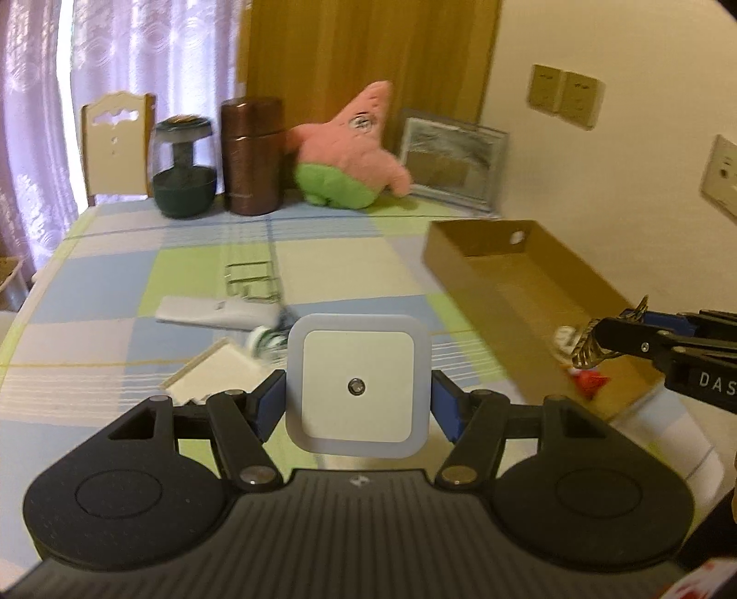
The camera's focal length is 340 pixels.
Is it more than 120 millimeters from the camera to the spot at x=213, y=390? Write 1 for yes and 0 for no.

1

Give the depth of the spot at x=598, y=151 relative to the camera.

413 millimeters

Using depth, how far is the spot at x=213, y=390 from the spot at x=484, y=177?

603 millimeters

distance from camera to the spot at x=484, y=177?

625 millimeters

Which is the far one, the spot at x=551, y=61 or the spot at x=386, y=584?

The spot at x=551, y=61

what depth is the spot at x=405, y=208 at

626 millimeters

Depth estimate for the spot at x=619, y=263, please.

413 millimeters

